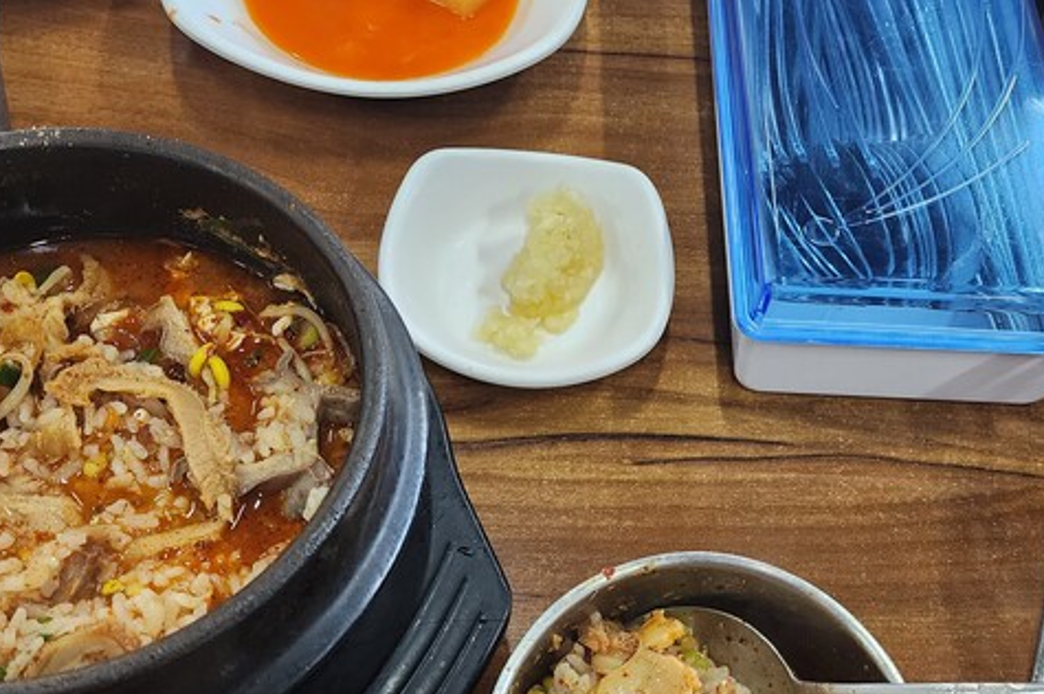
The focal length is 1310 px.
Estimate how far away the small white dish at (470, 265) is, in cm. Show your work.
Opposite edges: (376, 267), (674, 267)
Physical size ≈ 9.4 cm
Size in the image = 674 − 376 = 298 px
Depth = focal length × physical size / size in the image = 1310 × 9.4 / 298 = 41.3 cm
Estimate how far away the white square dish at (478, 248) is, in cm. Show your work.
Opposite edges: (377, 269), (675, 269)
Physical size ≈ 9.4 cm
Size in the image = 675 − 377 = 298 px
Depth = focal length × physical size / size in the image = 1310 × 9.4 / 298 = 41.3 cm
